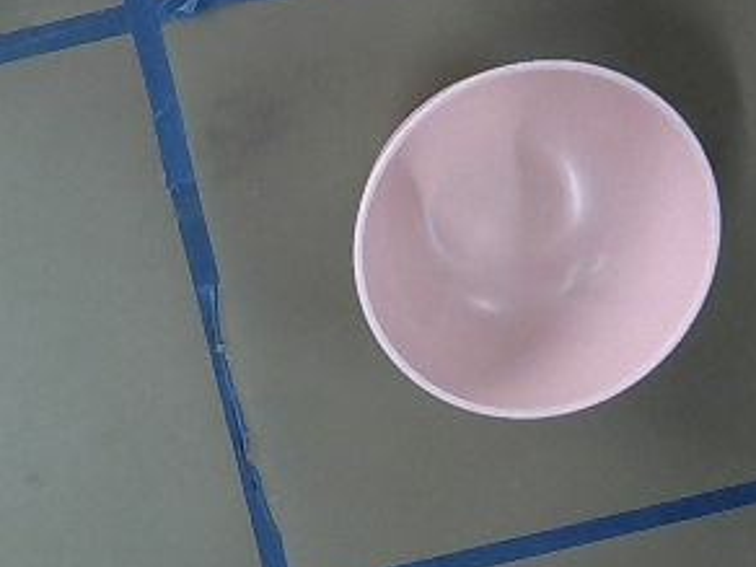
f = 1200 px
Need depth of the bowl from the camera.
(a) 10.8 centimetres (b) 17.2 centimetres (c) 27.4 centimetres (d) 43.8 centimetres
d
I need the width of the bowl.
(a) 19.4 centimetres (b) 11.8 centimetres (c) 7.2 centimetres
b
